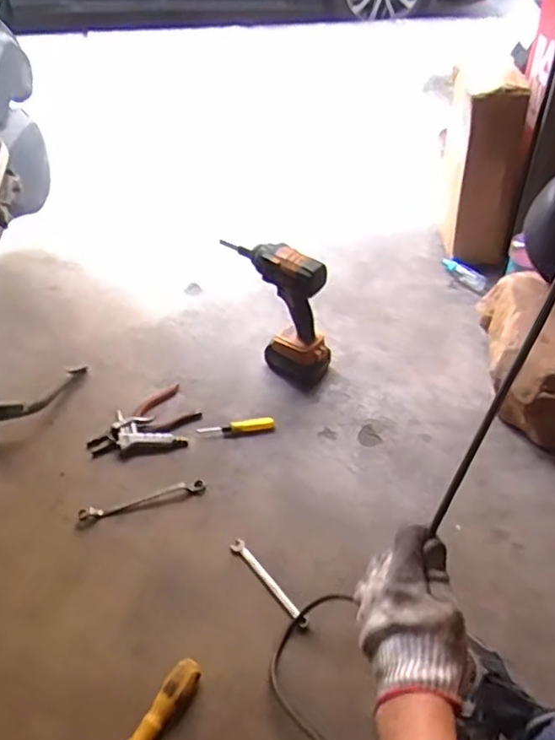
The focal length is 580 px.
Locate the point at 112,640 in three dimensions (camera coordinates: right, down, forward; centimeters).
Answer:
(-21.5, 35.4, 76.0)

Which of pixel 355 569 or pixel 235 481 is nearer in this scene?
pixel 355 569

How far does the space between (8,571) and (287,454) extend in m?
0.453

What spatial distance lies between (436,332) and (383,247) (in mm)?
308

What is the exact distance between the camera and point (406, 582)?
18.84 inches

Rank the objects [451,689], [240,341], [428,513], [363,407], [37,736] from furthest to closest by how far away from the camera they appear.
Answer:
1. [240,341]
2. [363,407]
3. [428,513]
4. [37,736]
5. [451,689]

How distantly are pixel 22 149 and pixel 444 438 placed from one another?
966 mm

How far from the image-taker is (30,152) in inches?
45.84

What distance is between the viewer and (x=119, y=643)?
0.757m

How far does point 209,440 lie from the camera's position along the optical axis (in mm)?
1000

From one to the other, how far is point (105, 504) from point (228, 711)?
359 mm

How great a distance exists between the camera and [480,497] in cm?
89.5

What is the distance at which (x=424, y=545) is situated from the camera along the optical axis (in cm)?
51.0

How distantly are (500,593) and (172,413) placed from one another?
0.593 m

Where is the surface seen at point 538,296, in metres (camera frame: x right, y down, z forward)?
(0.482, -0.136, 1.087)

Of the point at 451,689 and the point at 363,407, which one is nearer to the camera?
the point at 451,689

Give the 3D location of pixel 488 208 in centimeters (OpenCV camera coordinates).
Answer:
(52.2, -39.8, 145.2)

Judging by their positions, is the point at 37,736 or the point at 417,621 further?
the point at 37,736

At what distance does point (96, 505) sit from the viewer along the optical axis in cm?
90.5

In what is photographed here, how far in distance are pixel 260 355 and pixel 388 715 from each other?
78.6 centimetres

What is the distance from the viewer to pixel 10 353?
119.0 cm

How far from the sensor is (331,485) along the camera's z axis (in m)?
0.941

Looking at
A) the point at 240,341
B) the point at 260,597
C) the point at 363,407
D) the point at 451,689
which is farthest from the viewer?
the point at 240,341
